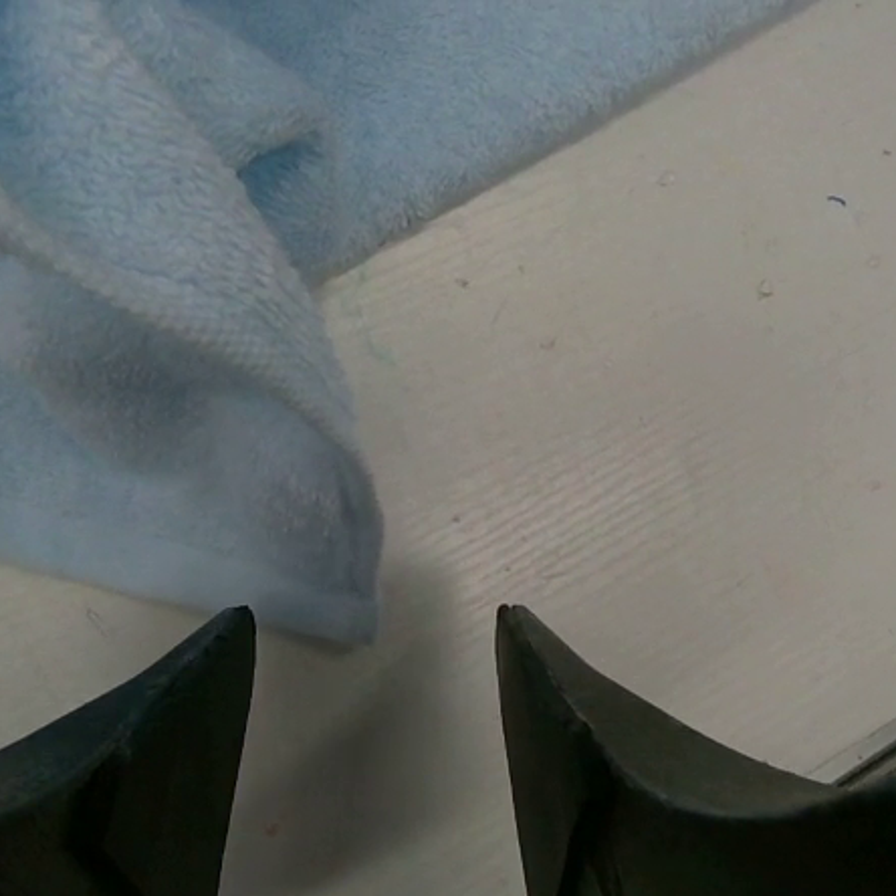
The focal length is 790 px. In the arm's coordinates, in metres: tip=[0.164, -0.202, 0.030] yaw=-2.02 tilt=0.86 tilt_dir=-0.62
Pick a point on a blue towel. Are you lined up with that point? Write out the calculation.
Blue towel: at (55, 220)
Spot straight below the gripper: (364, 607)
Gap right in the picture ~ -0.043 m
Gap up in the picture ~ 0.053 m
Picture right, in the arm's axes = (cos(yaw), sin(yaw)) = (cos(-2.02), sin(-2.02)) = (-0.434, -0.901)
Picture up, in the arm's axes = (-sin(yaw), cos(yaw)) = (0.901, -0.434)
Move = gap right * picture right + gap up * picture up = -0.043 * (-0.434, -0.901) + 0.053 * (0.901, -0.434) = (0.066, 0.016) m
Target = tip + move = (0.164, -0.202) + (0.066, 0.016) = (0.230, -0.186) m
Length of the move = sqrt(0.066**2 + 0.016**2) = 0.068 m
Lined up (within 0.02 m)? 0.068 >= 0.02, so no
